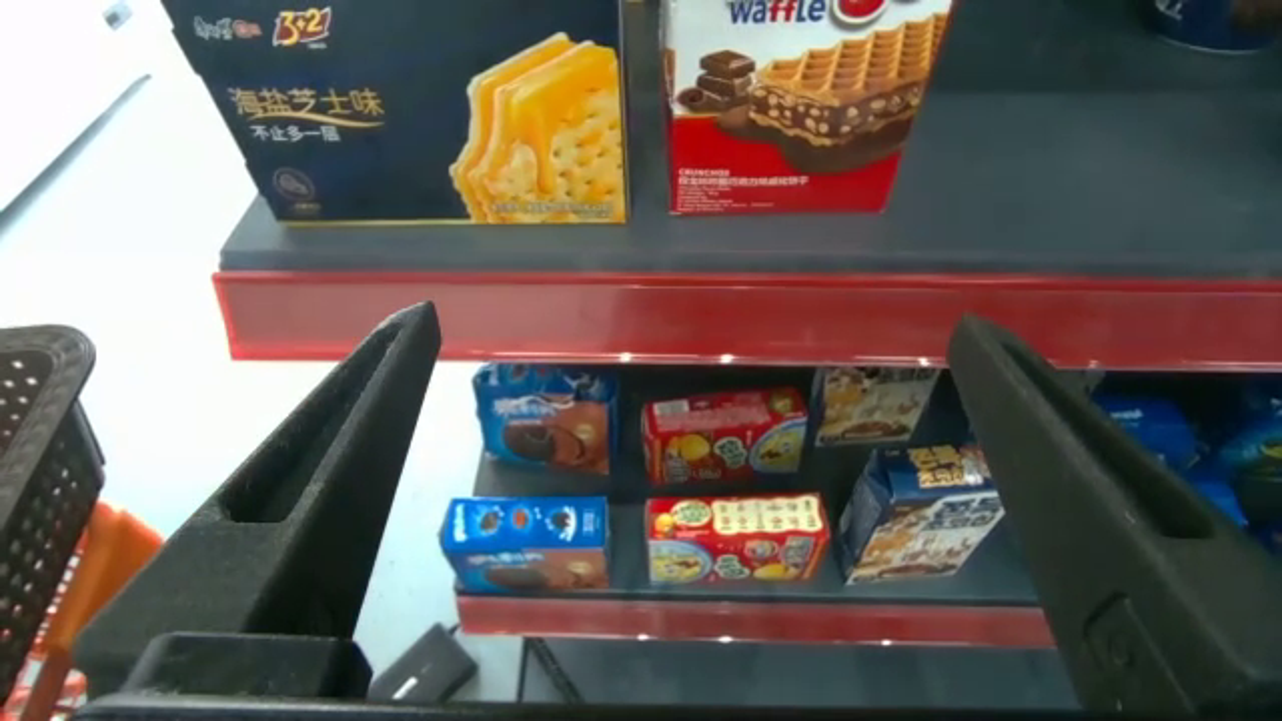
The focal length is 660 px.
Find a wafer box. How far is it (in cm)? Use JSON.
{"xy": [798, 73], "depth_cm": 23.5}
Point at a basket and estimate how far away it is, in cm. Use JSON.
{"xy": [51, 457], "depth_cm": 28.2}
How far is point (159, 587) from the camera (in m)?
0.070
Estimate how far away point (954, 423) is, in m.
0.644
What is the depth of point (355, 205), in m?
0.267
